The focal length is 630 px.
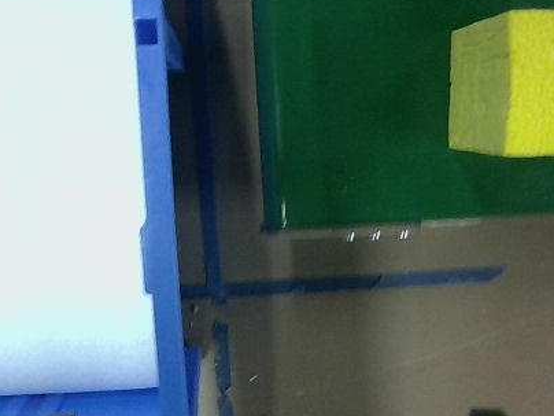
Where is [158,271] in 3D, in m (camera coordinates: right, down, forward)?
(-0.049, 0.026, 0.260)

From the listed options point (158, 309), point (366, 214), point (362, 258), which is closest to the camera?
point (158, 309)

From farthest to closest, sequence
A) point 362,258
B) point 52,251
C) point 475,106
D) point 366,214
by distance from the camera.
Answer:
point 362,258 > point 52,251 > point 366,214 > point 475,106

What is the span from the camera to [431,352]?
16.64 inches

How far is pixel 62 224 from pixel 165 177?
0.427ft

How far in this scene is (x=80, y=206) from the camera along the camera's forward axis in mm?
356

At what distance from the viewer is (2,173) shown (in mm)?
350

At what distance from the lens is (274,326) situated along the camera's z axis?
0.41 meters

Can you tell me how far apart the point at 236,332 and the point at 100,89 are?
175 mm

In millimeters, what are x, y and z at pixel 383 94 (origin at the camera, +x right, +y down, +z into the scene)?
(53, -57, 322)

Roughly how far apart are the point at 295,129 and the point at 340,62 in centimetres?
4.0

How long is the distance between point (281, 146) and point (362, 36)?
0.219 feet

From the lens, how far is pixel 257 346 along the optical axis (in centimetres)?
41.4

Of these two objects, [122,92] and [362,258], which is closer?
[122,92]

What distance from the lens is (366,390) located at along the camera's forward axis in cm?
42.4

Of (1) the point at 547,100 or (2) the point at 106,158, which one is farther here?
(2) the point at 106,158

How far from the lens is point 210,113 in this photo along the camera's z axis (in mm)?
387

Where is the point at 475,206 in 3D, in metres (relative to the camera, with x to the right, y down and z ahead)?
(0.100, -0.001, 0.333)

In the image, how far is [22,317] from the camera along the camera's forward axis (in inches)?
14.25

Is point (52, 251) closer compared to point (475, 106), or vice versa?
point (475, 106)

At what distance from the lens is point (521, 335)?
42.5 cm

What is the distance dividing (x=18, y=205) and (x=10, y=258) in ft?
0.10

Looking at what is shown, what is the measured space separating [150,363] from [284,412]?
10.3cm
